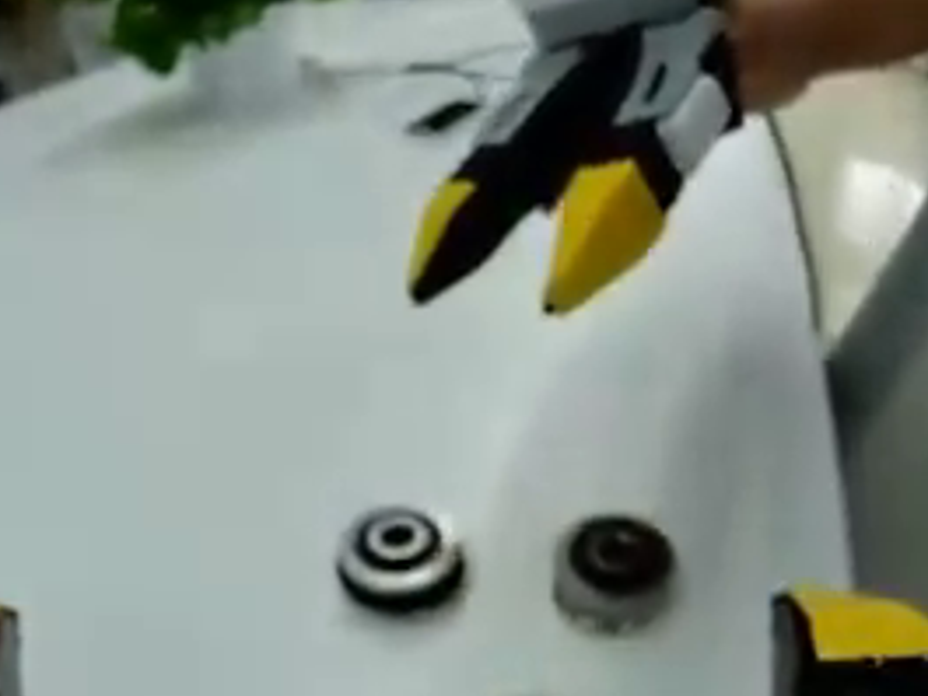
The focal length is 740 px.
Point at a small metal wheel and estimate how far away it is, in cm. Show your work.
Pixel: (404, 564)
Opposite edges: (337, 561), (464, 561)
Apparent span = 464 − 337 = 127 px
Real span ≈ 4.2 cm
Depth = focal length × real span / apparent span = 740 × 4.2 / 127 = 24.5 cm
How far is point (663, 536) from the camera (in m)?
0.228
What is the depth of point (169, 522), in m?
0.282
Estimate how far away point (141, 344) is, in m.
0.413
